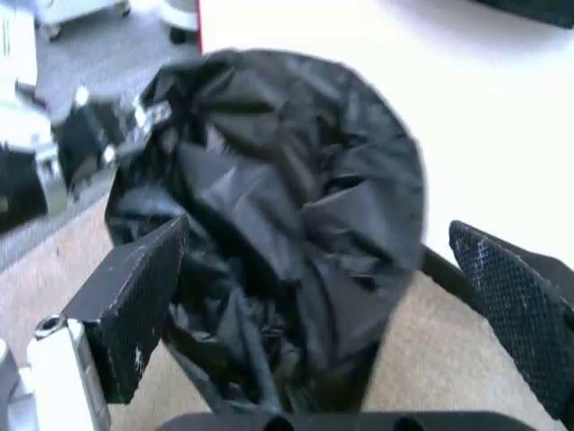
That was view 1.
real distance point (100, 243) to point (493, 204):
75 cm
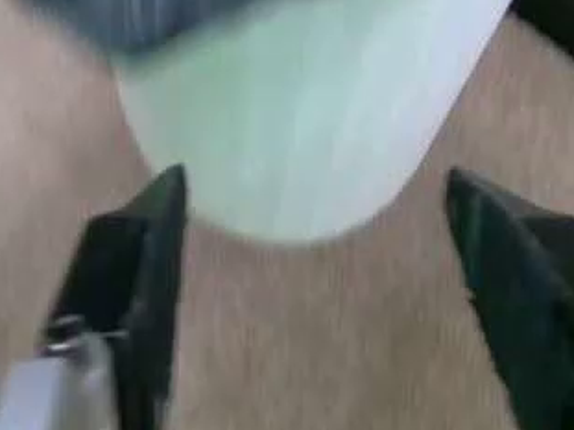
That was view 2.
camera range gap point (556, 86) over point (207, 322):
19 cm
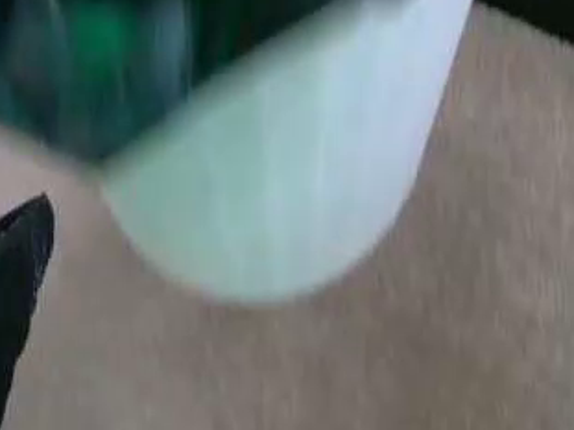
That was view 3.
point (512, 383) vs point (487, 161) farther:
Point (487, 161)
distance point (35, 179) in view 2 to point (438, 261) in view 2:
31 cm
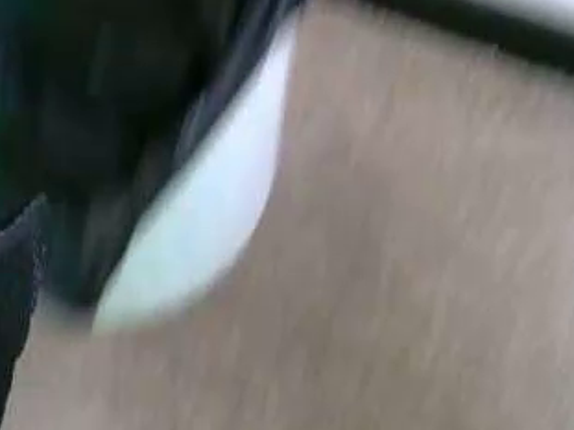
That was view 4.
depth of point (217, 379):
46 cm
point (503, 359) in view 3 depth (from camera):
44 cm
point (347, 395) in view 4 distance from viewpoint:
46 cm
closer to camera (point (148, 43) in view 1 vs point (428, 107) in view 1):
Point (428, 107) in view 1
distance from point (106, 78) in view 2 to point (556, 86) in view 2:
43 cm
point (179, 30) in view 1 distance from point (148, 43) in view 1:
15 cm
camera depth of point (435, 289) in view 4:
52 cm
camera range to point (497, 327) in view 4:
50 cm
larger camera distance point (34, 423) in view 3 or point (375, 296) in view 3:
Point (375, 296) in view 3
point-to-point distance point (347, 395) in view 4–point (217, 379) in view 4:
10 cm
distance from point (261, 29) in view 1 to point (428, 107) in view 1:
38 cm
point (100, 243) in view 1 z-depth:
59 cm
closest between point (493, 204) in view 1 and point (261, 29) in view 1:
Point (493, 204) in view 1
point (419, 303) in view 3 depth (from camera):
46 cm
